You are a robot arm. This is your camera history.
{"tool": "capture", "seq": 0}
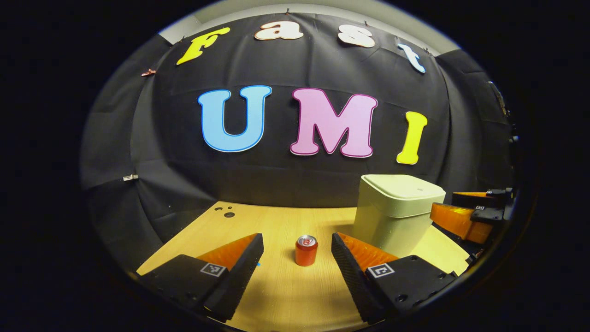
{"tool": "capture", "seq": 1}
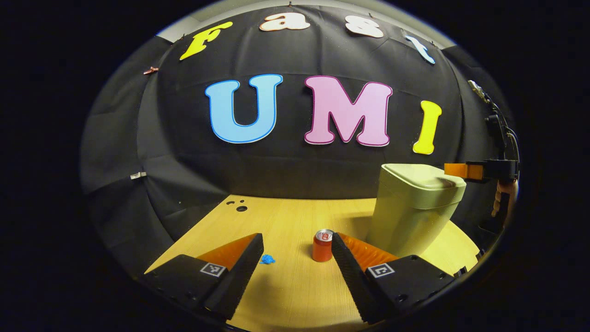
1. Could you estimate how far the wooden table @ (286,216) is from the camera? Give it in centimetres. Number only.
58.4
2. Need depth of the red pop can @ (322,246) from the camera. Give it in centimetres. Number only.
31.6
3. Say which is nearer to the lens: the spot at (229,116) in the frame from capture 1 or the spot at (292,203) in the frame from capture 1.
spot at (229,116) in the frame from capture 1
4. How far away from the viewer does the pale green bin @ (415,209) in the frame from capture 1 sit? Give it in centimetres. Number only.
19.1
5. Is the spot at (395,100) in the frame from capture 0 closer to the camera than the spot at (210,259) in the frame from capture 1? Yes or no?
No
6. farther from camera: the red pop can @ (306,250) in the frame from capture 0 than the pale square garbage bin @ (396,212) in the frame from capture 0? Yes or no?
Yes
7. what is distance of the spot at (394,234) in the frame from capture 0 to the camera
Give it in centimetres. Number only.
22.7
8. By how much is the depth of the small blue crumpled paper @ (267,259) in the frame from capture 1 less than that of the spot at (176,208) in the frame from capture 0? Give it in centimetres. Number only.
25.2
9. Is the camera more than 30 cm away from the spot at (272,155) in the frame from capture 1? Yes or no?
Yes
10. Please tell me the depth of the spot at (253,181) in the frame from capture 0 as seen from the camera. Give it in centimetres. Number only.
65.3
